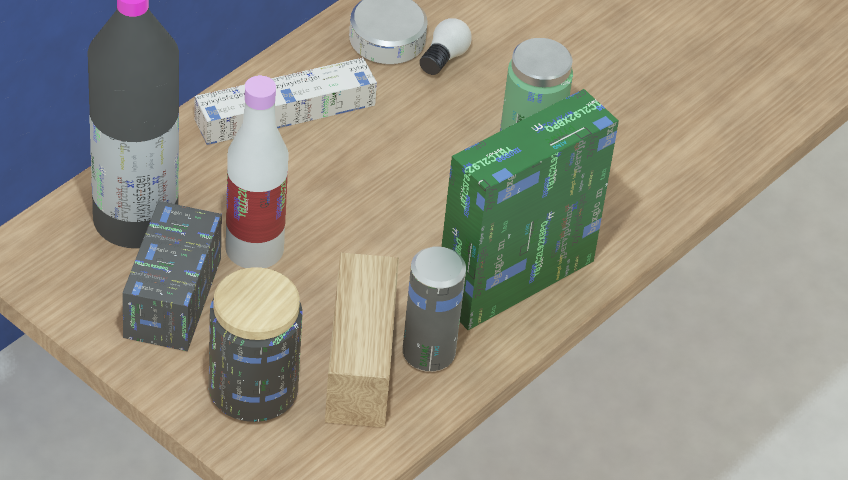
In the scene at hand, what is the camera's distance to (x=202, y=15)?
341.5cm

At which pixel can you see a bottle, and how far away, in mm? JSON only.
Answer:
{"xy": [257, 182], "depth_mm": 2580}

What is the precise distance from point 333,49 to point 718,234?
0.999 meters

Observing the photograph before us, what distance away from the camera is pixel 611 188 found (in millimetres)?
2788

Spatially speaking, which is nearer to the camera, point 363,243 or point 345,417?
point 345,417

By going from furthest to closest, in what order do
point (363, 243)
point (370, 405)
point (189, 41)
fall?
point (189, 41)
point (363, 243)
point (370, 405)

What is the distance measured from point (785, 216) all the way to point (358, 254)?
1308 mm

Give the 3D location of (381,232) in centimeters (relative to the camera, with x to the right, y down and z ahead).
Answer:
(-4.4, -0.8, 272.2)

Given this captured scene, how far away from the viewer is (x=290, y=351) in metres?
2.483

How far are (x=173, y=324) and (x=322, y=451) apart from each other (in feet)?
0.642

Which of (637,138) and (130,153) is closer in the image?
(130,153)

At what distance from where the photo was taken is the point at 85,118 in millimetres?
3341

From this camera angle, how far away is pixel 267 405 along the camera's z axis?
8.271 ft

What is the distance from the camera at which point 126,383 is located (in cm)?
256.4

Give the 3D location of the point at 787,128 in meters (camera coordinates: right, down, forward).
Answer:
(0.397, -0.122, 2.869)

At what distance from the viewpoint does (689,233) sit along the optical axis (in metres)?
2.752

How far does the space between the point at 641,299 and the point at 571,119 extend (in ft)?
3.641

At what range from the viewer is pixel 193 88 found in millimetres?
3497

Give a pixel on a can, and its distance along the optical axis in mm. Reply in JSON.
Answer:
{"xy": [388, 30], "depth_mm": 2877}
